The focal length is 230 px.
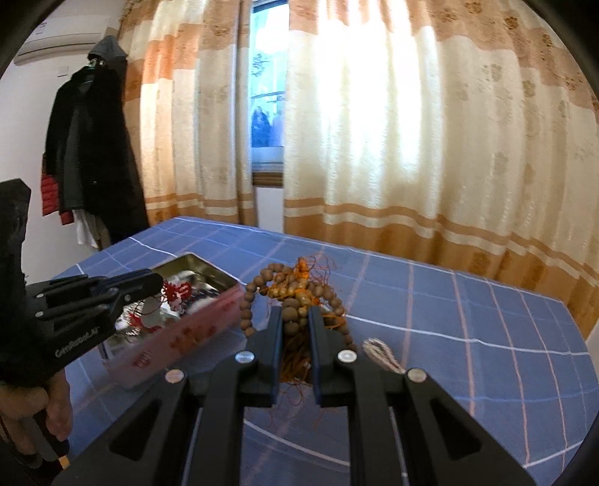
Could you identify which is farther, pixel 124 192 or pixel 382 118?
pixel 124 192

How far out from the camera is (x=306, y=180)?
79.7 cm

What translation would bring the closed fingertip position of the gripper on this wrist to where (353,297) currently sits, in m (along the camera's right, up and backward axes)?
(0.089, -0.026, -0.199)

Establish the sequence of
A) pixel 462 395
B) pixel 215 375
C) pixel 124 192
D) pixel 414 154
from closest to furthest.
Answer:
1. pixel 215 375
2. pixel 462 395
3. pixel 414 154
4. pixel 124 192

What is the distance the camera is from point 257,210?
1.023 m

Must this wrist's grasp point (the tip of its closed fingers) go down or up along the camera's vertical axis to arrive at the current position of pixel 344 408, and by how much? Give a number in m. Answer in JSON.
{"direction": "down", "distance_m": 0.105}

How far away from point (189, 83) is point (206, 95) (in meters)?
0.254

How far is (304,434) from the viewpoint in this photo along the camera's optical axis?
0.151m

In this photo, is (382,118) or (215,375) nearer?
(215,375)

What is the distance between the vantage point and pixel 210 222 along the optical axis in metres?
0.622

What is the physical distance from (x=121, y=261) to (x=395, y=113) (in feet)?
2.856

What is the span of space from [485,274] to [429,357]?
610mm

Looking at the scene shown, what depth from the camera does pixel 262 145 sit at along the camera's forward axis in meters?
1.036

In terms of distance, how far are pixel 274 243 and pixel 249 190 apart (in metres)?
0.537

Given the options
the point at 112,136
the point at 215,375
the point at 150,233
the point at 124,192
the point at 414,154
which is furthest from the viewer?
the point at 124,192

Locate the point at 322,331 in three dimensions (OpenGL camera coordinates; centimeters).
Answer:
(1.3, -3.2, -9.2)

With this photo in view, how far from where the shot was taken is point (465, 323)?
0.826 feet

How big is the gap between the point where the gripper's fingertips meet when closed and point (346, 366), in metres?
0.062

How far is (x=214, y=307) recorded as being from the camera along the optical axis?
0.810 ft

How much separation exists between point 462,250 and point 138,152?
1.618 metres

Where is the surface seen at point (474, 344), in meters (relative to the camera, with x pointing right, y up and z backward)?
(0.243, -0.118, -0.215)

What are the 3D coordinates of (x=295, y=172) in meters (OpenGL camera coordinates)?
(0.012, 0.292, -0.775)

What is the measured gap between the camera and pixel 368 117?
59.0cm

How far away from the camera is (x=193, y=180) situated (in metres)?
1.009

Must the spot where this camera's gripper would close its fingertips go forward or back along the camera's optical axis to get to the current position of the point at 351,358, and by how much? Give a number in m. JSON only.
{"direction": "back", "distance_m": 0.056}

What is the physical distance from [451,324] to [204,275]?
1.279 feet

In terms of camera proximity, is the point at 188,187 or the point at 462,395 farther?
the point at 188,187
